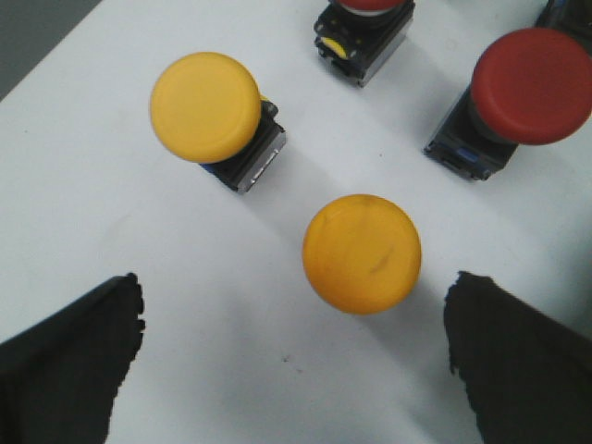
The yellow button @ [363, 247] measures 3.7 centimetres across.
